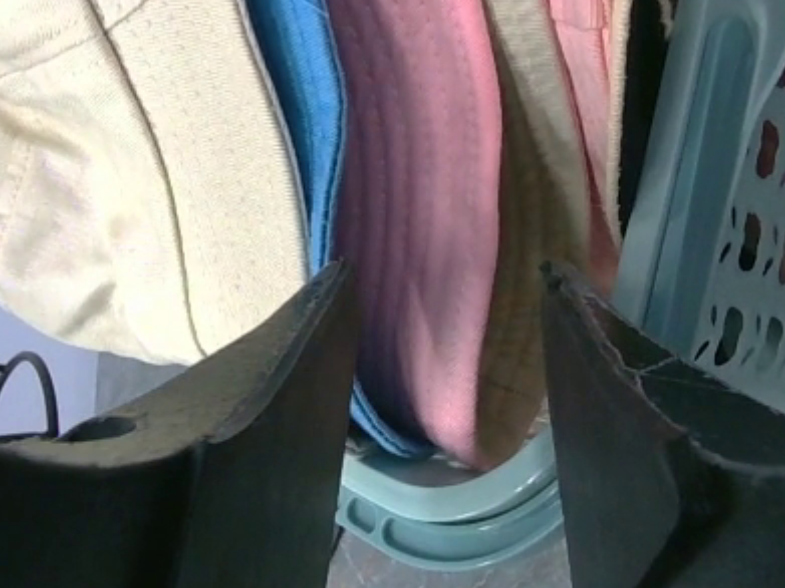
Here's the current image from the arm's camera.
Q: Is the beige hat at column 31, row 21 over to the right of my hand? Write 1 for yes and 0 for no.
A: 0
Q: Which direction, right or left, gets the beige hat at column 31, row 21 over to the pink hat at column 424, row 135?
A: right
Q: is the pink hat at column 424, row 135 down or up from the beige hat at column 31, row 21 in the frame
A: down
